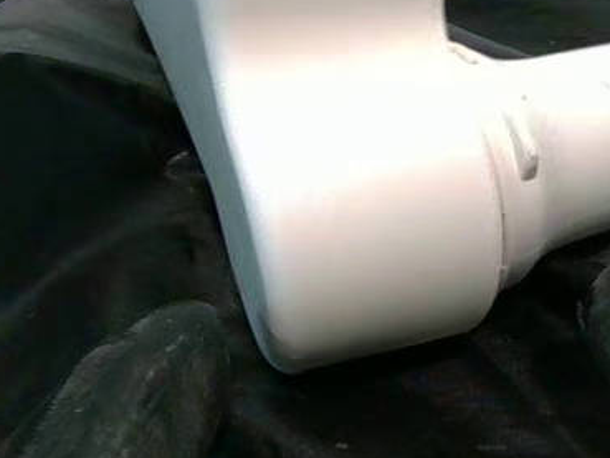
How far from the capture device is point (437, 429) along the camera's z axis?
0.105 m

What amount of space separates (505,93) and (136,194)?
6.7 centimetres

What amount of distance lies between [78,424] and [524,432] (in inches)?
2.62

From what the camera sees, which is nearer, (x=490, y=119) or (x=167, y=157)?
(x=490, y=119)

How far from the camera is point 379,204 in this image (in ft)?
0.295

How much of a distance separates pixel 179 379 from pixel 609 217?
7.6cm

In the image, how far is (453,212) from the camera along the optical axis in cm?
9.2

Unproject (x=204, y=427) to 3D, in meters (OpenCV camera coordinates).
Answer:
(-0.012, 0.025, 0.085)

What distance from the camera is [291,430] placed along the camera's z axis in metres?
0.102

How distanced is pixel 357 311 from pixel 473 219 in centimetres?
2.1

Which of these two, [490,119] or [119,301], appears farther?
[119,301]

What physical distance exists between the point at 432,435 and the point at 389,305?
0.023 m

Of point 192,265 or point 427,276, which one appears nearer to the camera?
point 427,276

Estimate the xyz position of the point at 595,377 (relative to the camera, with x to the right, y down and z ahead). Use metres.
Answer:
(0.046, 0.024, 0.104)

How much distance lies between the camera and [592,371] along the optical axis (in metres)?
0.105

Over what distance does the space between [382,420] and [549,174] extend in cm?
4.6

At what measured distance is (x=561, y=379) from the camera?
0.106 meters

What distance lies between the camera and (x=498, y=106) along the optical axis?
96mm

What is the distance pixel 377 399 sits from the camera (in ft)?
0.357

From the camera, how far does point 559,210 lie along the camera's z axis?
0.106 meters

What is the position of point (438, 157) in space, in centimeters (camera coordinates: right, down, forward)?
(1.8, -0.9, 8.9)
